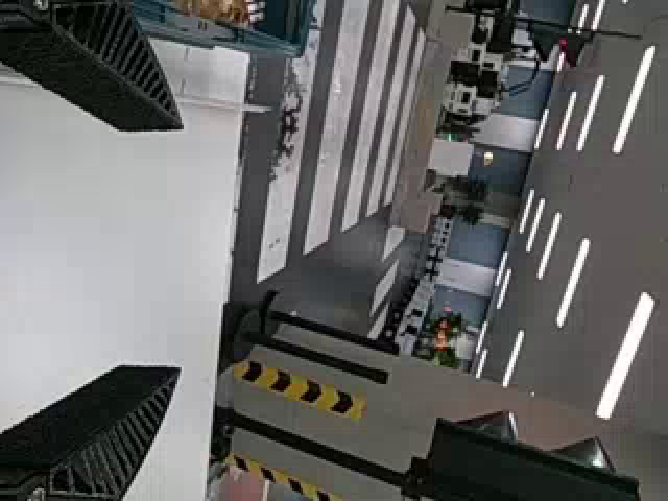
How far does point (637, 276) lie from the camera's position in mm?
4025

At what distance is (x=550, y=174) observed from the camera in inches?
399.04

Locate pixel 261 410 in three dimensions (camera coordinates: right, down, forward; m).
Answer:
(-0.432, 0.963, 2.734)

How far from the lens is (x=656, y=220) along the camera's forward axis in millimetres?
3930

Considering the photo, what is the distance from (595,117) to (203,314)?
815.9cm

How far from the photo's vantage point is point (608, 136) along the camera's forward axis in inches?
242.86

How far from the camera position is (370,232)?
562.7cm

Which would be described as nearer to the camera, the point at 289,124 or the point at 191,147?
the point at 191,147

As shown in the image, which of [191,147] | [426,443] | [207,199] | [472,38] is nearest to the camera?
[191,147]

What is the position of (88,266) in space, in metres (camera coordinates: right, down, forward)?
(-0.241, 0.015, 0.449)

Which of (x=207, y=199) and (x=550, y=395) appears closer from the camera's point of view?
(x=207, y=199)

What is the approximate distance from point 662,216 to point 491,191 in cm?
1095.1

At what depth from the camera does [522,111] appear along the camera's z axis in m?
13.840

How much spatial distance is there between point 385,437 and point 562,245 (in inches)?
235.32

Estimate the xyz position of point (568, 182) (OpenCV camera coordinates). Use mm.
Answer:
(4218, -1220, 8007)

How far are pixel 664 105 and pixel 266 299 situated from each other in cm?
444.2

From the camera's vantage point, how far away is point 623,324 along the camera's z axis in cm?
409.1

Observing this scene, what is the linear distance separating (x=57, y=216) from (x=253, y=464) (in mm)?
2772

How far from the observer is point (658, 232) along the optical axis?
12.576ft

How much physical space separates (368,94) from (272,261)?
6.404 feet

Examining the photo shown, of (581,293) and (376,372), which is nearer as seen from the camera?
(376,372)

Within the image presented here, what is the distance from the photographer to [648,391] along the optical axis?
3.300m

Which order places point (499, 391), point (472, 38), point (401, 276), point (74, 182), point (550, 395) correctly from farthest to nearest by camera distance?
point (401, 276) → point (472, 38) → point (550, 395) → point (499, 391) → point (74, 182)
